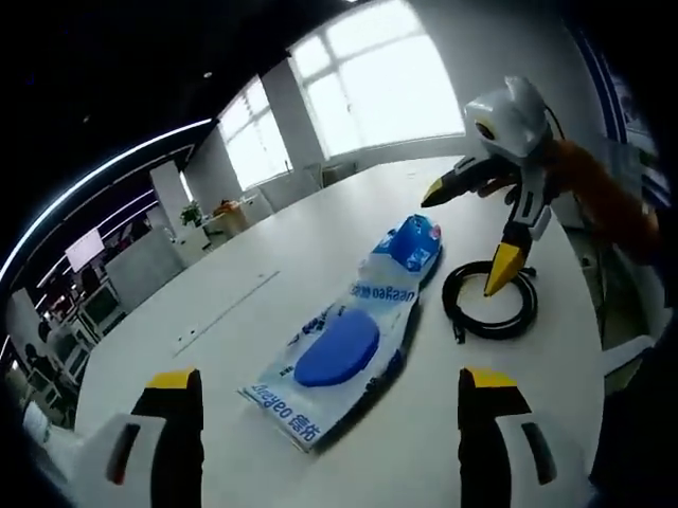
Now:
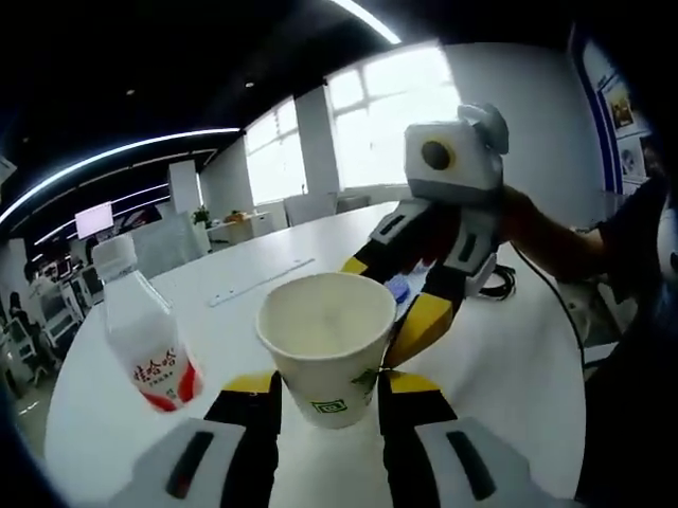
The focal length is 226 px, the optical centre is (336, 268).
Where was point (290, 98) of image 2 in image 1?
[256, 78]
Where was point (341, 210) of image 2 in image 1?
[330, 181]
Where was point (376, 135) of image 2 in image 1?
[352, 98]
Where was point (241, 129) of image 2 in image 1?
[213, 119]
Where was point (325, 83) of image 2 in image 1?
[289, 54]
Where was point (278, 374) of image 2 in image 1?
on the gripper
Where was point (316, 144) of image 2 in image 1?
[291, 118]
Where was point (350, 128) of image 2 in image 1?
[323, 95]
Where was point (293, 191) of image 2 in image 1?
[278, 169]
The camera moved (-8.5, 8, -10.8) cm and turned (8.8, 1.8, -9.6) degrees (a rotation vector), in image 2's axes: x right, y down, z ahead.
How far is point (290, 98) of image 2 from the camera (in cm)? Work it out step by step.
Same point in image 1: (256, 78)
Lens distortion: too large to triangulate
Depth ≈ 291.7 cm
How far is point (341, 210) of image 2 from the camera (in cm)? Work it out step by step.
Same point in image 1: (330, 181)
Lens distortion: small
Corrected for the turn = (330, 181) rotated by (-8.8, -1.8, 9.6) degrees = (334, 218)
Parallax in y = 218 − 210 = 8 px, too small to triangulate
Depth ≈ 249.4 cm
